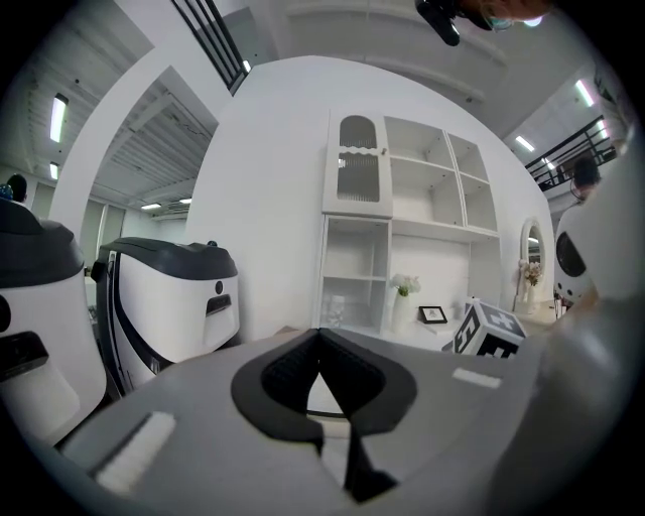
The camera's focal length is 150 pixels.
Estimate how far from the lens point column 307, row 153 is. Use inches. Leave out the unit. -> 35.7
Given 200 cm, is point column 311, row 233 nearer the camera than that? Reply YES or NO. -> YES.
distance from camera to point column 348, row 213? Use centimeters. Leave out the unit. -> 60.8
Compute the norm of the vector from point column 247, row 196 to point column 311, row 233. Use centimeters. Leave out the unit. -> 52.9
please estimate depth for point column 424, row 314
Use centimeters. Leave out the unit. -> 71.9
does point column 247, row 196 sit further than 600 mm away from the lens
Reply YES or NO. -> YES.
